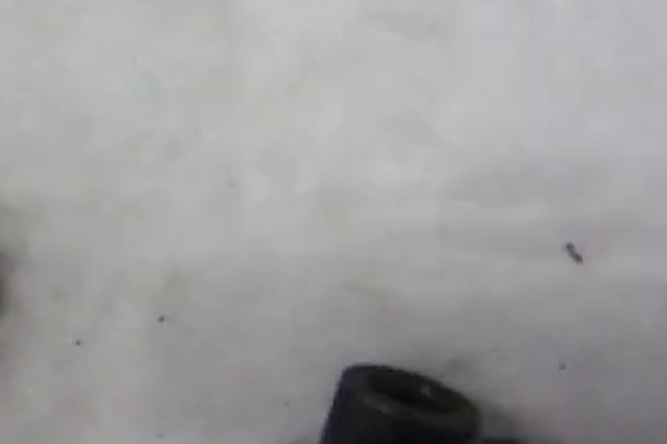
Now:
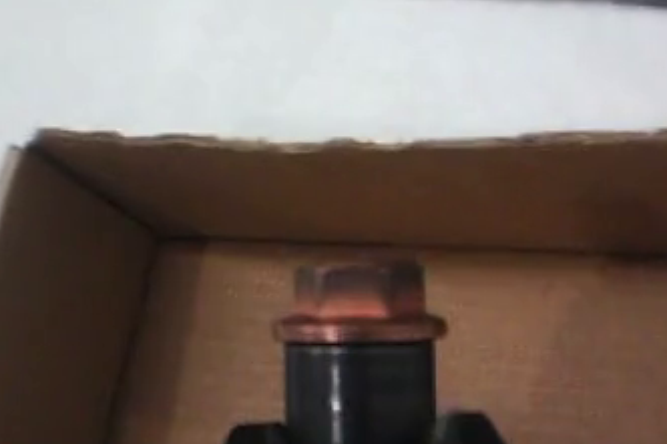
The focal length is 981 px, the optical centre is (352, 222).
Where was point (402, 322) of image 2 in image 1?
moved
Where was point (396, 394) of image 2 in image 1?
moved
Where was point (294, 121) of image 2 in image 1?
out of view
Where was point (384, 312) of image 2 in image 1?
moved
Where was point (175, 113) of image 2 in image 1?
out of view
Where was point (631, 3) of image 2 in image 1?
out of view
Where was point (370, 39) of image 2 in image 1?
out of view
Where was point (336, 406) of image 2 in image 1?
moved
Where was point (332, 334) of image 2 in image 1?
moved
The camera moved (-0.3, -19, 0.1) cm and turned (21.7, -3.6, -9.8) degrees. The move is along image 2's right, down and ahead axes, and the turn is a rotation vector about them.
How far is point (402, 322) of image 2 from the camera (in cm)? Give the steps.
In image 1: it moved, so can't triangulate
Depth ~ 10.8 cm
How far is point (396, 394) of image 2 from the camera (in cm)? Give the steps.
In image 1: it moved, so can't triangulate
Depth ~ 10.7 cm
